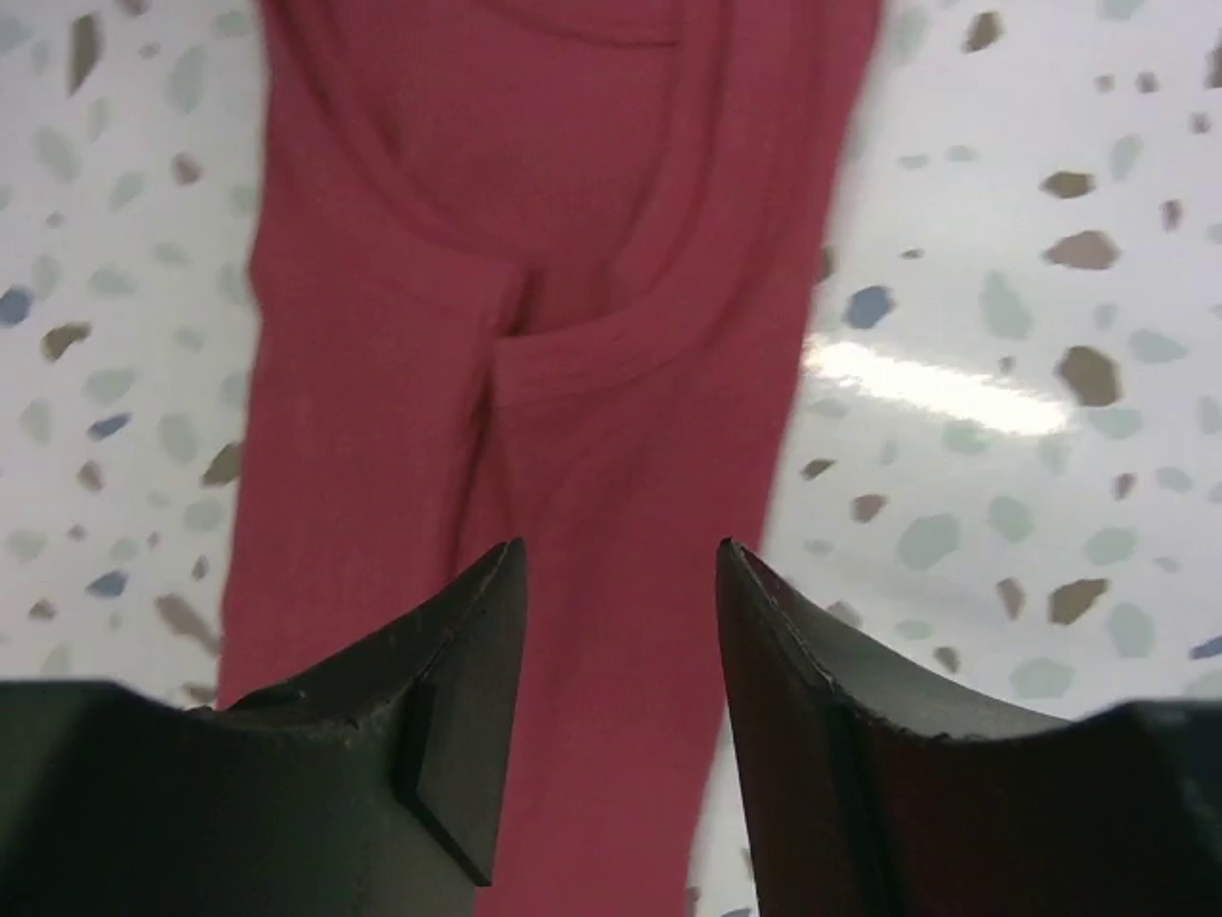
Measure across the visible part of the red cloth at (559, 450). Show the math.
Real size: about 17.4 cm
Edge pixels: (248, 431), (772, 464)
Apparent size = sqrt((772 - 248)^2 + (464 - 431)^2) = 525 px
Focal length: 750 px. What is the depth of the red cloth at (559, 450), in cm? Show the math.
Distance = focal length * real size / apparent size = 750 * 17.4 / 525 = 24.9 cm
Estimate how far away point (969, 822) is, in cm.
4.8
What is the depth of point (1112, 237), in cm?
22.5
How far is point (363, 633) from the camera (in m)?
0.254
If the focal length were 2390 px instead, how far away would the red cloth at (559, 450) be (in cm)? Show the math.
Distance = focal length * real size / apparent size = 2390 * 17.4 / 525 = 79.2 cm
